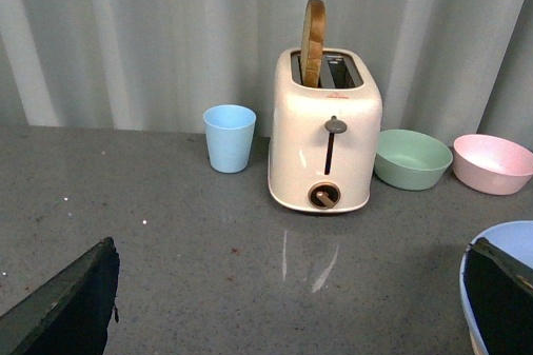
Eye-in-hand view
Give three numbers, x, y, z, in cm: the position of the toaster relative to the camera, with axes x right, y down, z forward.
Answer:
(8.3, -4.5, 46.6)
